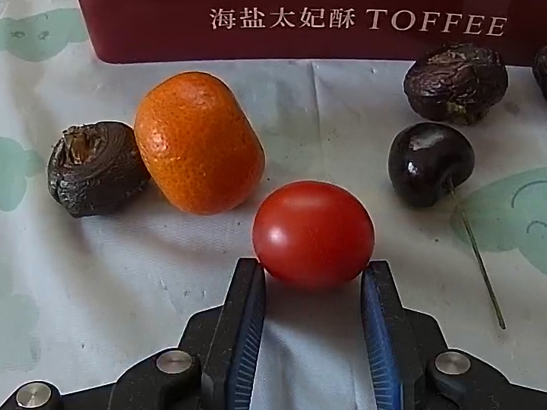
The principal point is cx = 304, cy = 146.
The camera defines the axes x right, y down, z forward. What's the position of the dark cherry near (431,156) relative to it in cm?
(3.6, 0.1, 13.8)
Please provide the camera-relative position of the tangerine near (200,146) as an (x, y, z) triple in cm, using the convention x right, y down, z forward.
(-2.9, -0.1, 11.9)
